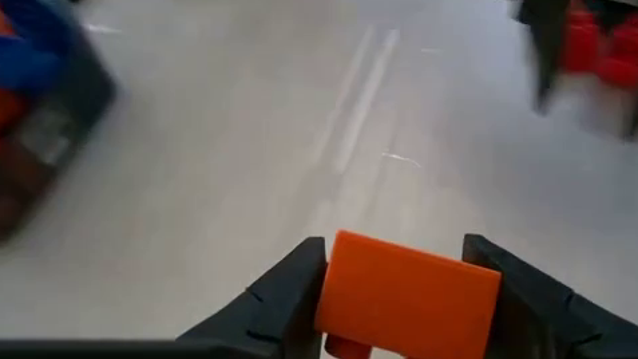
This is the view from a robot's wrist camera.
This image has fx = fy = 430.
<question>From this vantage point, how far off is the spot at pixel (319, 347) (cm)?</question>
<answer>Roughly 9cm.</answer>
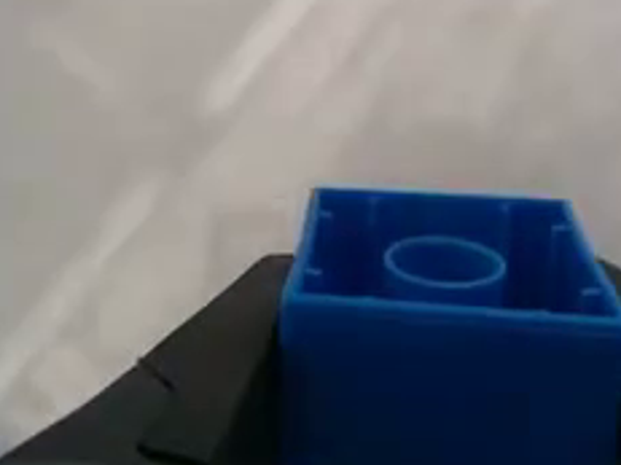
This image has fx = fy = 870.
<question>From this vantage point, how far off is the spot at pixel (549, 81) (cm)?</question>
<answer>Roughly 19cm.</answer>
